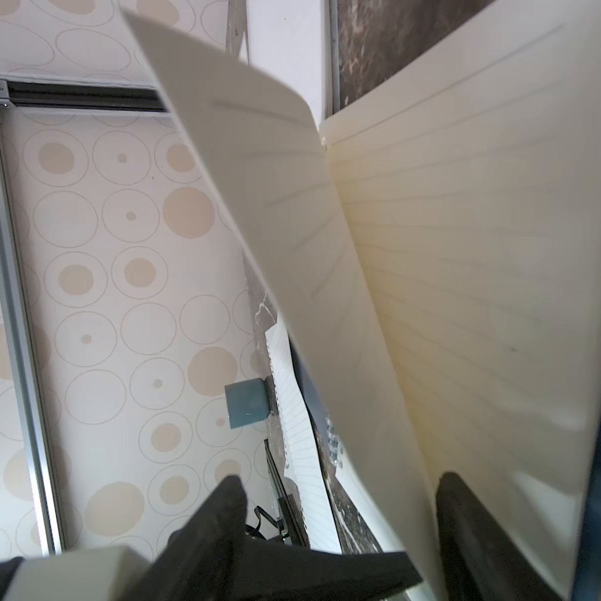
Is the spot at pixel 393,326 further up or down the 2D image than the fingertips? up
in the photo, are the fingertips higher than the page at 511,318 no
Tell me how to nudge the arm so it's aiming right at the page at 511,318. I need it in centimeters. right 4 cm and up 4 cm
